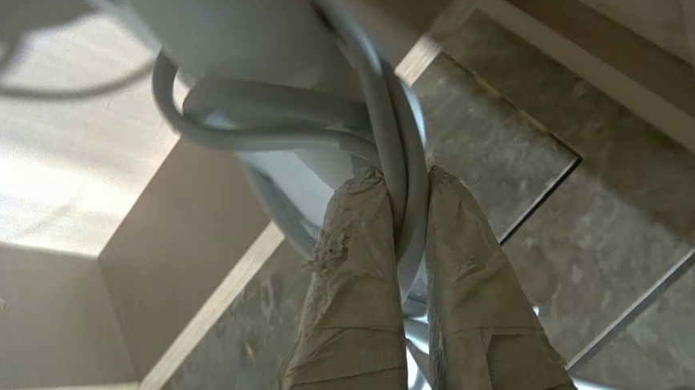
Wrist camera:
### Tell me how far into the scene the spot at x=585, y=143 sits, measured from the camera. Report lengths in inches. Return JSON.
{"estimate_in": 12.9}

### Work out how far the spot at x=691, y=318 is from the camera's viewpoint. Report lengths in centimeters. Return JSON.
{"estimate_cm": 26.9}

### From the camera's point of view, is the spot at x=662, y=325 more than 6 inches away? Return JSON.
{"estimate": true}

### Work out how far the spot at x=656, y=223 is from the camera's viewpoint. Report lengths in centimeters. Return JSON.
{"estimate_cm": 29.0}

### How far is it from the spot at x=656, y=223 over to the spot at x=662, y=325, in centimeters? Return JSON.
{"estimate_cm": 5.7}

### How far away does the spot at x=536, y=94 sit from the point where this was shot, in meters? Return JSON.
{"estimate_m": 0.355}

